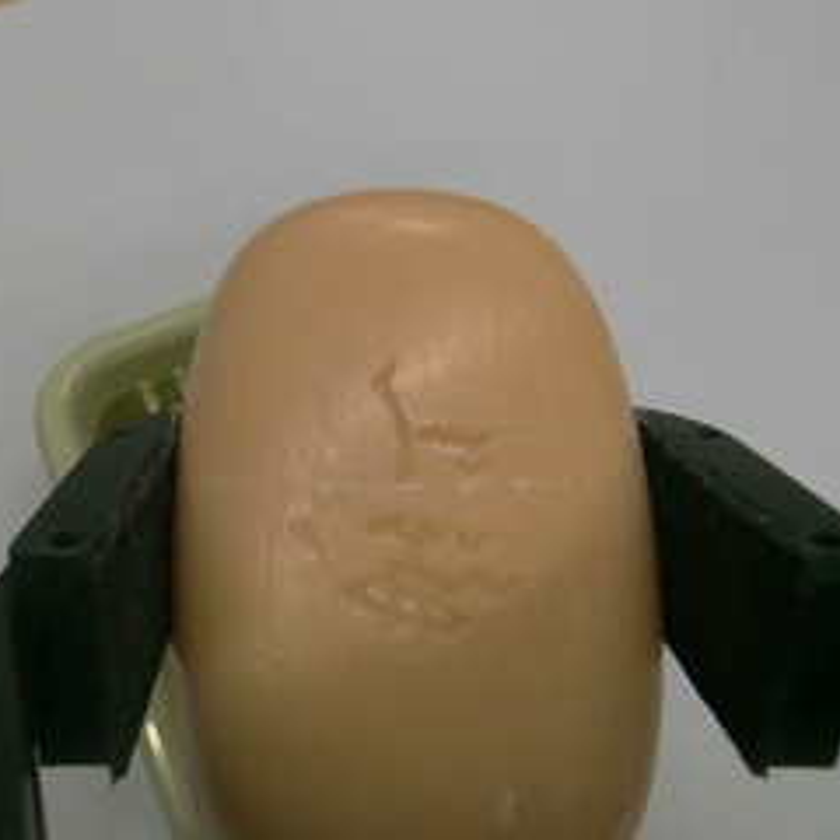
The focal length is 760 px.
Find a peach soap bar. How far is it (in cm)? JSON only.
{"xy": [421, 610], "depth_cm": 7.4}
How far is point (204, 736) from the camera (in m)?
0.077
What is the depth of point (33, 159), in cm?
23.6
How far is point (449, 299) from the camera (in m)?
0.086
